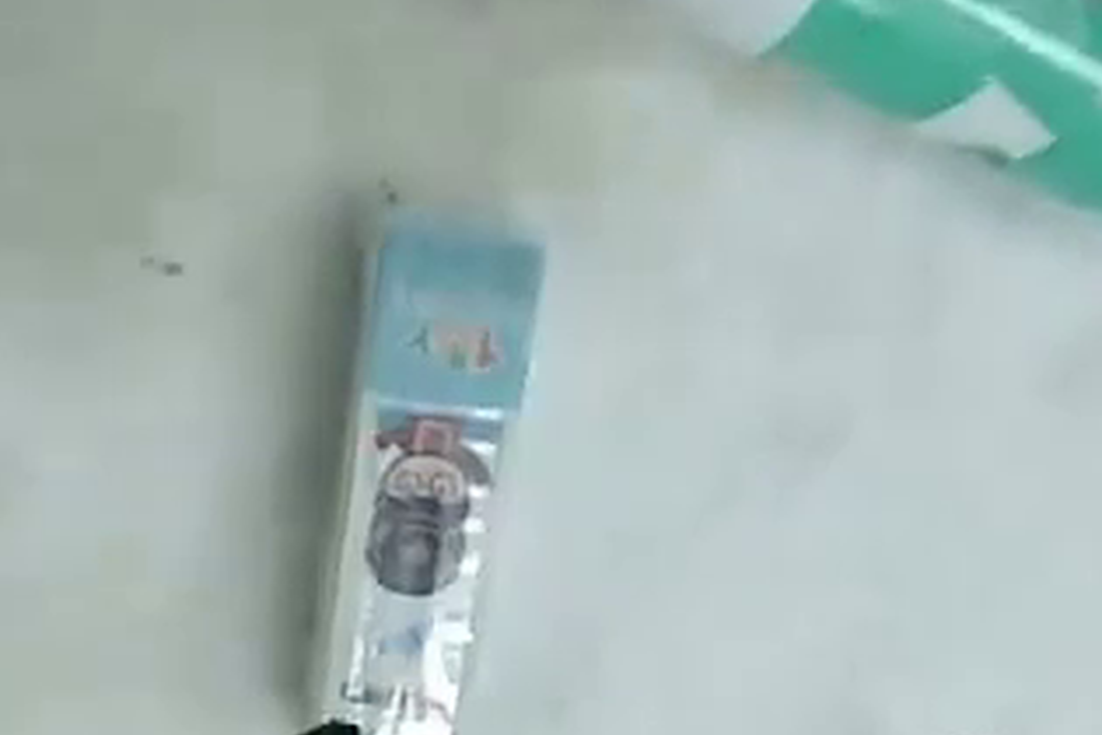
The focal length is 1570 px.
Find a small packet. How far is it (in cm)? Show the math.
Position in the image: (453, 288)
Opposite edges: (345, 495), (491, 515)
Apparent size = √((491 - 345)² + (515 - 495)²) = 147 px
True size ≈ 1.5 cm
Depth = focal length · true size / apparent size = 1570 · 1.5 / 147 = 16.0 cm
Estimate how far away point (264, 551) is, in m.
0.167
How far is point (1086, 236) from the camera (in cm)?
18.1
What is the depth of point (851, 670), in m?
0.191
